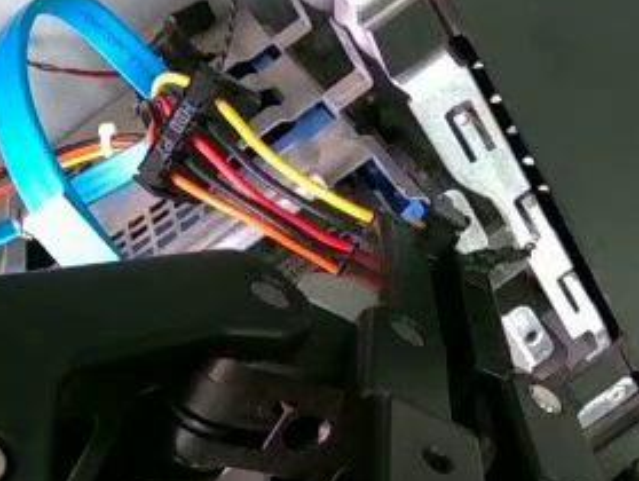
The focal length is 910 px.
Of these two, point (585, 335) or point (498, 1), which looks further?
point (585, 335)

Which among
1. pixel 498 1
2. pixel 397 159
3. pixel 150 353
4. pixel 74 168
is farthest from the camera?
pixel 74 168

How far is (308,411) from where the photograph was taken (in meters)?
0.112

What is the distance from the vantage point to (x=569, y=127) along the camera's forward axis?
16.7 centimetres

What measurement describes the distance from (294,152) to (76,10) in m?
0.054

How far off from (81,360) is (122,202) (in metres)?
0.155

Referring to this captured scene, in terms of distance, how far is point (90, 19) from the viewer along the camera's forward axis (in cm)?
19.0

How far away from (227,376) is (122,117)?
22.0 cm

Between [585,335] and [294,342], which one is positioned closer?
[294,342]

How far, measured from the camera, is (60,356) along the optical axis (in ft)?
0.285

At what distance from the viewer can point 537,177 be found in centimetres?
17.5

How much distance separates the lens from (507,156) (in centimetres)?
17.1

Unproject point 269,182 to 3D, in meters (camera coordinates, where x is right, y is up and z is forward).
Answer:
(-0.009, 0.010, 0.170)

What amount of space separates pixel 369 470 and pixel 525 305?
0.396 feet

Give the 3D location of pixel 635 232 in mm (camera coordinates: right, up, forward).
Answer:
(64, 2, 181)

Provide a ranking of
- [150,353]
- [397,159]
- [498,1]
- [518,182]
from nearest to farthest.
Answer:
[150,353] → [498,1] → [518,182] → [397,159]

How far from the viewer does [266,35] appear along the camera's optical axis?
0.919 feet

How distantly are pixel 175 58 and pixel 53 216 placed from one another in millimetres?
154

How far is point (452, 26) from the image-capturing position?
0.515 ft

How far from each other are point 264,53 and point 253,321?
0.568 feet

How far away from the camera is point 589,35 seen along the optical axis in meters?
0.160

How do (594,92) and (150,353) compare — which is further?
(594,92)

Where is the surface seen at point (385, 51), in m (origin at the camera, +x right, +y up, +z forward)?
(0.011, 0.032, 0.157)
